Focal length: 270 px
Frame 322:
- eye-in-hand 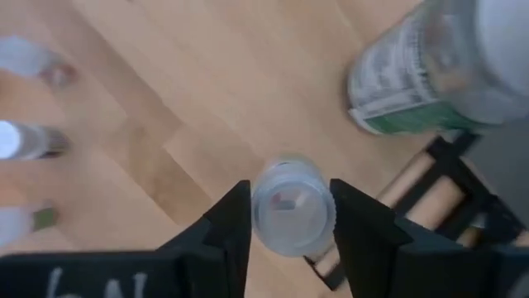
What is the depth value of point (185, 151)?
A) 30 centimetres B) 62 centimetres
A
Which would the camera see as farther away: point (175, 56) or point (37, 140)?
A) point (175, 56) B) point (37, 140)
A
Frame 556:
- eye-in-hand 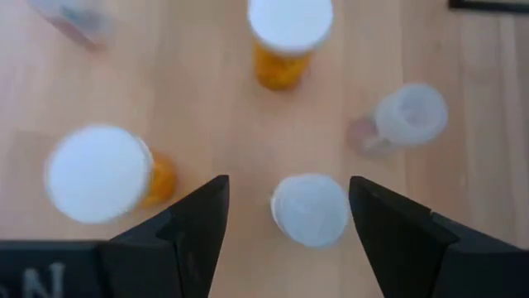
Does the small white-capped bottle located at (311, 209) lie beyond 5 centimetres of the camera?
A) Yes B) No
A
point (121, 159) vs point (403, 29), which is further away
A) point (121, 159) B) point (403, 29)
B
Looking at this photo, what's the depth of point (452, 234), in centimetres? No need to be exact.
6 centimetres
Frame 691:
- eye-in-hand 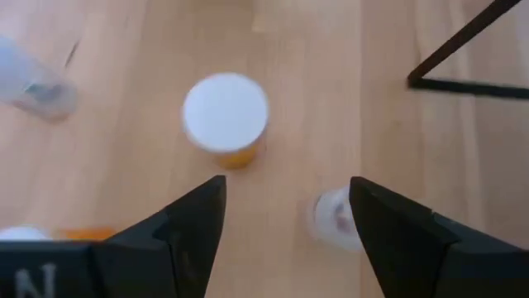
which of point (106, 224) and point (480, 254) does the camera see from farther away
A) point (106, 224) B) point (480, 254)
A
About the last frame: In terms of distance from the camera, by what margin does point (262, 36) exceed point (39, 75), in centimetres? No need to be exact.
5 centimetres
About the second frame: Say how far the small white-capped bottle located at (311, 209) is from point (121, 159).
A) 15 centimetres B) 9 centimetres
B
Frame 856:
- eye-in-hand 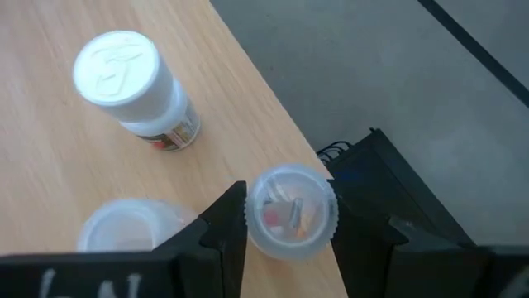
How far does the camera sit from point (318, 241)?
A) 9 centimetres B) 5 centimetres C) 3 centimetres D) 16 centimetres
A
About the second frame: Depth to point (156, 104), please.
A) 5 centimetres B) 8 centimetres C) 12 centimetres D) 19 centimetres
D
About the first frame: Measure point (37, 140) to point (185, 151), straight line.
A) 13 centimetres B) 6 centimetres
A
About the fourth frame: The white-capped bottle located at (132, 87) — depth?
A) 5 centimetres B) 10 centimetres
B
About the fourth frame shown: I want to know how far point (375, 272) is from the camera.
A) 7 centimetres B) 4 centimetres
A
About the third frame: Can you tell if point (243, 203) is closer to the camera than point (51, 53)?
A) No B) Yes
B
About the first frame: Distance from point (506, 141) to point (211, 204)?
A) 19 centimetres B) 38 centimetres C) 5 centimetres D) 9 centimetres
B
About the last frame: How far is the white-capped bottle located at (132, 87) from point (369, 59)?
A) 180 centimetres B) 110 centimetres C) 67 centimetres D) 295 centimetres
B
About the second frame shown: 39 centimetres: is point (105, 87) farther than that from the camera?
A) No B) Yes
A
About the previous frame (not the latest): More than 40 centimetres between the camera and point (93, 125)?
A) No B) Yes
A
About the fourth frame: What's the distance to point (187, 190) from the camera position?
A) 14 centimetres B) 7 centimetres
A
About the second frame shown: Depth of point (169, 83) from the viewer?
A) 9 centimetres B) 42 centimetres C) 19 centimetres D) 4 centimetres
C
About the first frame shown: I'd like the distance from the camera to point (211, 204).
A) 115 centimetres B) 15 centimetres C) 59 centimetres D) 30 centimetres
D
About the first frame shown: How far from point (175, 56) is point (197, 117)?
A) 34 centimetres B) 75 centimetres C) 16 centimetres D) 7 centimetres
D
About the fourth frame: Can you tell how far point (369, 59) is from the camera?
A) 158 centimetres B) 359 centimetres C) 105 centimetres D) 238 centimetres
C
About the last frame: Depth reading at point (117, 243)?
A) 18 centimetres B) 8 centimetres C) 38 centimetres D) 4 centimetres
B
